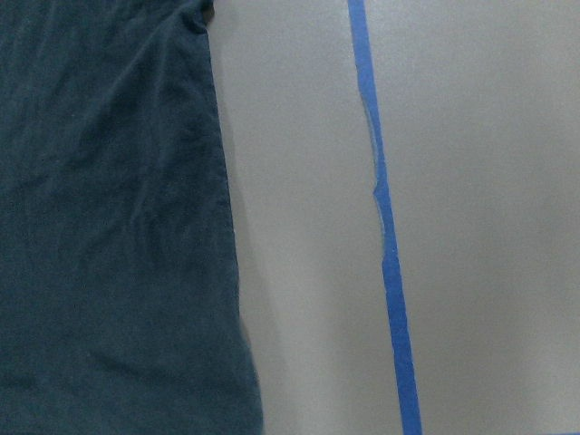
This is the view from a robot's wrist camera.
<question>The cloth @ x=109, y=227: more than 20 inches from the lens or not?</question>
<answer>no</answer>
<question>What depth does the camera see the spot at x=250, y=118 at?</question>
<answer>The camera is separated from the spot at x=250, y=118 by 25.9 centimeters.</answer>
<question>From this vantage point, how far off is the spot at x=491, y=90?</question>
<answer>The z-distance from the camera to the spot at x=491, y=90 is 23.9 centimeters.</answer>
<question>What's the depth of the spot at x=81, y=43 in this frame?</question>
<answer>The spot at x=81, y=43 sits 28.1 centimeters from the camera.</answer>
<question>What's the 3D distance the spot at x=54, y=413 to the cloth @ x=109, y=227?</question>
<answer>The vector from the spot at x=54, y=413 to the cloth @ x=109, y=227 has a length of 11.3 centimeters.</answer>
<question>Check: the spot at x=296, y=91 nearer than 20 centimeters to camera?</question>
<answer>no</answer>
